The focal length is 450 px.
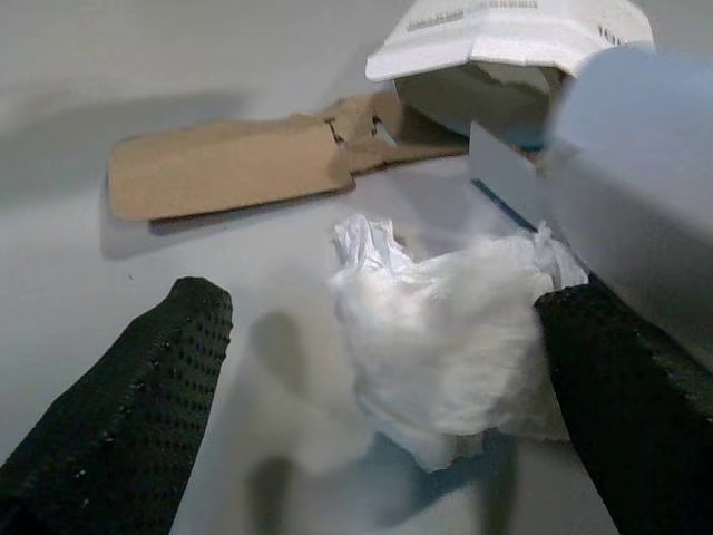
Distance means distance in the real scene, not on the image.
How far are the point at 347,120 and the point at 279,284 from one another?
0.287 feet

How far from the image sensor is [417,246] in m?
0.136

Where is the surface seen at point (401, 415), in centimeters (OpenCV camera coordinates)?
(0.8, 2.8, 8.2)

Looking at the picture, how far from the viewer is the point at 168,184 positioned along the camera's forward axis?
0.152 m

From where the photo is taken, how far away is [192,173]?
0.155 meters

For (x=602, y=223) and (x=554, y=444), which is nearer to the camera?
(x=602, y=223)

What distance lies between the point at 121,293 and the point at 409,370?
86 mm

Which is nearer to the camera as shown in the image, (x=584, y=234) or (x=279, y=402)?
(x=584, y=234)

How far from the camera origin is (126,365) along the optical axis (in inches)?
2.55

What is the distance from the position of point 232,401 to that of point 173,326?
4.2 centimetres

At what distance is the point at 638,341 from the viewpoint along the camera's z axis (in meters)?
0.067

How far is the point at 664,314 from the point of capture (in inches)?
2.74

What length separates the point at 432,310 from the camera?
9.1 cm

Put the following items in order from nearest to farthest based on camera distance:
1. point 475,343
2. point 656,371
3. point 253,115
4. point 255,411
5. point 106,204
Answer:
point 656,371 < point 475,343 < point 255,411 < point 106,204 < point 253,115

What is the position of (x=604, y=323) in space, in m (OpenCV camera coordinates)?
(0.041, 0.010, 0.074)

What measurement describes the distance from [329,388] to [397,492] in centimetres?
2.8

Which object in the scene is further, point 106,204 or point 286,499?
point 106,204

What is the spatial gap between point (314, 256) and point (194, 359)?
0.203 ft

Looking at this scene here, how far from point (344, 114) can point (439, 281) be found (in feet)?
0.377

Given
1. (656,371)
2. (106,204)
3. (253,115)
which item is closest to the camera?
(656,371)

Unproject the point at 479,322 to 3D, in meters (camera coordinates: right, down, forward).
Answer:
(0.024, 0.012, 0.089)

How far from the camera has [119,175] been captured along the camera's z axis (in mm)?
153

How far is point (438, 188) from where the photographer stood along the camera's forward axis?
0.514ft
